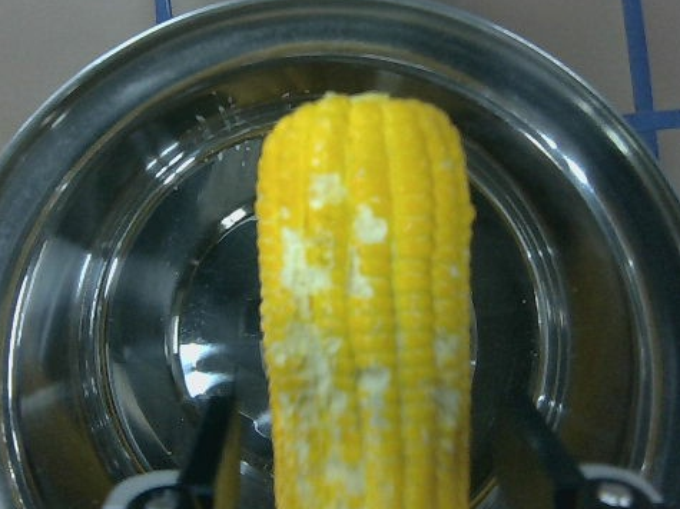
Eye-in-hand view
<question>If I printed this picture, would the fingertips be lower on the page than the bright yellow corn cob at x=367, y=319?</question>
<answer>Yes.</answer>
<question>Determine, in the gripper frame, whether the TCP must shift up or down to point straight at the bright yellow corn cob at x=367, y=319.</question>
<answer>Up.</answer>
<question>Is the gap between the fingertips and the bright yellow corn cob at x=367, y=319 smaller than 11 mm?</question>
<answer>No.</answer>
